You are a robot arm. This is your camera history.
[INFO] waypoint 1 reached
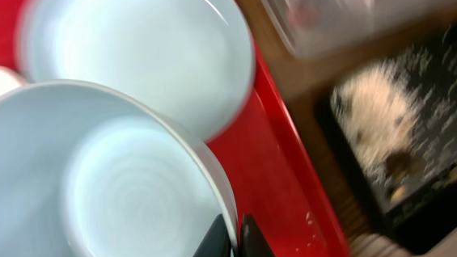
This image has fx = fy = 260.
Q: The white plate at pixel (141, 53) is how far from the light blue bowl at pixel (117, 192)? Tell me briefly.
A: Around 14.4 cm, point to point.
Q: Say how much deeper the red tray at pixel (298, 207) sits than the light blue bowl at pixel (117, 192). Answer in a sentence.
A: It's 12.0 cm deeper.
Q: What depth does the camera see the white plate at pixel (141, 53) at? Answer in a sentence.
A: The camera is 23.7 cm from the white plate at pixel (141, 53).
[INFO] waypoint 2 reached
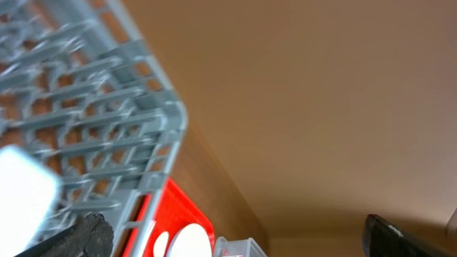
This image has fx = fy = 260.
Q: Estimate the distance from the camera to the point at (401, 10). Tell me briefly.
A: Around 43.9 cm.
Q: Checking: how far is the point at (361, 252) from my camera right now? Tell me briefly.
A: 105.7 cm or so.
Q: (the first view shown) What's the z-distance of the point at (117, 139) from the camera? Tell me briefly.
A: 13.1 cm or so.
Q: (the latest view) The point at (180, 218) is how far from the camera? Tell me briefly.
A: Around 58.2 cm.
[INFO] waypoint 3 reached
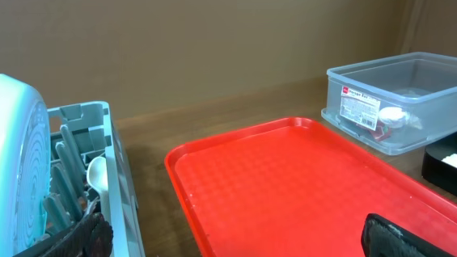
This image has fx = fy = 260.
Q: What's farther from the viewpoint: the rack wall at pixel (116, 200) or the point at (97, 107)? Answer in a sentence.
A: That's the point at (97, 107).
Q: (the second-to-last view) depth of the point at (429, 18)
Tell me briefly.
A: Roughly 44.1 cm from the viewpoint.
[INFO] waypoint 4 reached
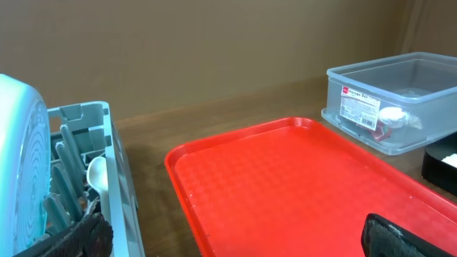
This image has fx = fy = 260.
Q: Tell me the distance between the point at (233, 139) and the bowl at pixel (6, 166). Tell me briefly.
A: Roughly 35.8 cm.
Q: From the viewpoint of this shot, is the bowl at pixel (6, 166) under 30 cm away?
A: Yes
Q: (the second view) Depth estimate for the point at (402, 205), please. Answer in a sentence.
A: The depth is 87.9 cm.
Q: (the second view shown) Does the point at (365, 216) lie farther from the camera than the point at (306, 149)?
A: Yes
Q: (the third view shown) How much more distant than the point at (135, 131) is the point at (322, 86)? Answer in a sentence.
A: I'd say 17.7 cm.
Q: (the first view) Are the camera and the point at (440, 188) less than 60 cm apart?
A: Yes
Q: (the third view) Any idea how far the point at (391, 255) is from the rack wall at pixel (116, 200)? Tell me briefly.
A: Approximately 20.3 cm.
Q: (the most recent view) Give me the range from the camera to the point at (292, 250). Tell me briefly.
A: Roughly 27.4 cm.
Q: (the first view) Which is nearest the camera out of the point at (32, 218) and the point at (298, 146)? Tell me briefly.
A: The point at (32, 218), it seems.
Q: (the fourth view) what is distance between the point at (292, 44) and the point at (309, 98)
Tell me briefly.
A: Somewhere around 17.1 cm.
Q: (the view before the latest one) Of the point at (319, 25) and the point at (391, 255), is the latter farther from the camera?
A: No
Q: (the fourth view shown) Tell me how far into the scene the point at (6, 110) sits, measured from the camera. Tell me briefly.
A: Depth: 16.4 cm.
